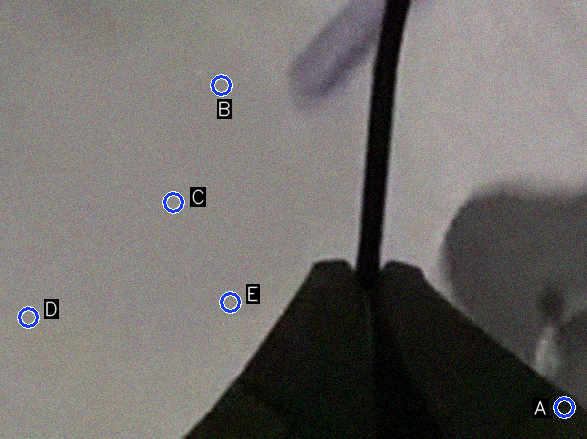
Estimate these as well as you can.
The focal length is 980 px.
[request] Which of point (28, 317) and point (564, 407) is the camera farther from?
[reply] point (28, 317)
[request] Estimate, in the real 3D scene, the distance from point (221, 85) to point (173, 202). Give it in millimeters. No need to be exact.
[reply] around 53 mm
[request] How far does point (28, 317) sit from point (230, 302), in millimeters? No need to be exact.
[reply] around 83 mm
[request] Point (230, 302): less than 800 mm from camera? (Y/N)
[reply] Y
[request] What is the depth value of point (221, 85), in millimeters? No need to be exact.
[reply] around 390 mm
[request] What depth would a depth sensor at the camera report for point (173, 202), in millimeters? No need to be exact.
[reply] around 372 mm
